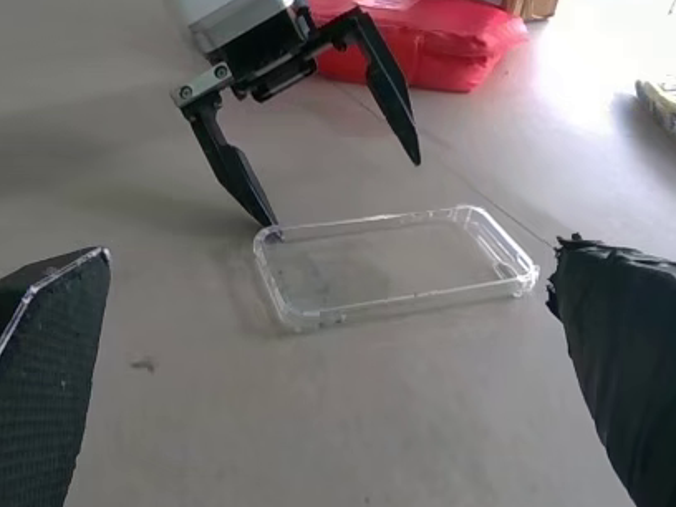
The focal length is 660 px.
From the camera's point of view, is pixel (395,400) or pixel (337,191) farther away?
A. pixel (337,191) B. pixel (395,400)
Answer: A
Compute the depth of pixel (415,502) in camera coordinates.
A. 21.9 centimetres B. 10.4 centimetres
Answer: A
Please report the distance between the lens and pixel (607,265).
A. 15.2 centimetres B. 9.2 centimetres
Answer: B
Distance, pixel (337,191) to pixel (395,400)?
A. 7.8 centimetres B. 13.6 centimetres C. 23.8 centimetres D. 41.7 centimetres
Answer: B
